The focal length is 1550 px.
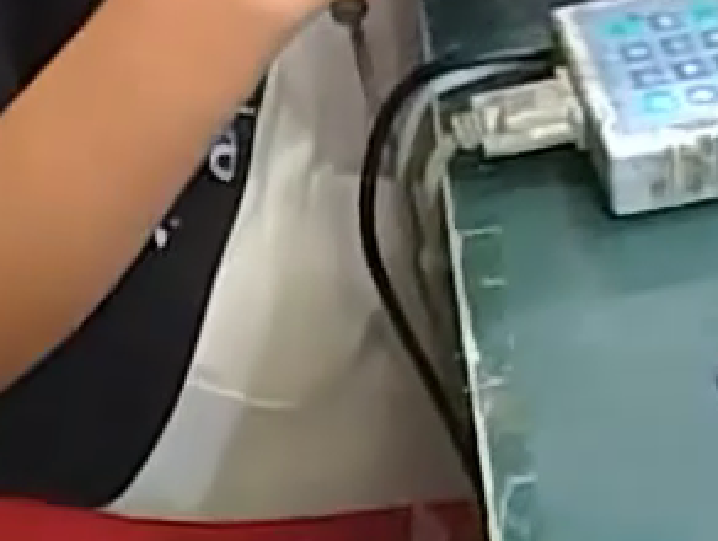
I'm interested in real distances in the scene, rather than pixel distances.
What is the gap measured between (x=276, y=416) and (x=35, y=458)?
0.120 m

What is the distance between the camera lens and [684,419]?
43.7 centimetres

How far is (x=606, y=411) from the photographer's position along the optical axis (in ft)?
1.449

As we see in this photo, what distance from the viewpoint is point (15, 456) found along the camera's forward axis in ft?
2.541

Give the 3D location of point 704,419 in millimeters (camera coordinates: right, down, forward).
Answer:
(98, 43, 437)

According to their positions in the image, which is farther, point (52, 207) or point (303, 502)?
point (303, 502)

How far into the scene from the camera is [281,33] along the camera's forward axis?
514 mm

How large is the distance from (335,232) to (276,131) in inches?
3.61

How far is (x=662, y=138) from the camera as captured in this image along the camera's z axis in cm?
49.1

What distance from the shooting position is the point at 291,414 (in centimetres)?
75.6

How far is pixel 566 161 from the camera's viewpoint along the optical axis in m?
0.523

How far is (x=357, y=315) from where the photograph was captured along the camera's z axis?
75.8 cm

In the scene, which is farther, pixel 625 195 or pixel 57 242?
pixel 57 242

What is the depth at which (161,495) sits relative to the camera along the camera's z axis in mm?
786

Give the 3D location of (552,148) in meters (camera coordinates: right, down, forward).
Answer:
(0.065, -0.041, 0.522)

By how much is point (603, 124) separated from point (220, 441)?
33.4 centimetres

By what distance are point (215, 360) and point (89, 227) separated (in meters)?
0.207

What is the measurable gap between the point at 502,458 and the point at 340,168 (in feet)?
1.350

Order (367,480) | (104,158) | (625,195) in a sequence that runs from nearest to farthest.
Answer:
(625,195), (104,158), (367,480)

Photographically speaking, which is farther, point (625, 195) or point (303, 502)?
point (303, 502)

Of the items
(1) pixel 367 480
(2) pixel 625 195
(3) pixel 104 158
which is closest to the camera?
(2) pixel 625 195

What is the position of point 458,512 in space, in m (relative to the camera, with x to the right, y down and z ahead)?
(0.053, 0.129, 0.828)

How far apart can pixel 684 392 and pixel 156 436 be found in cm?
37.8
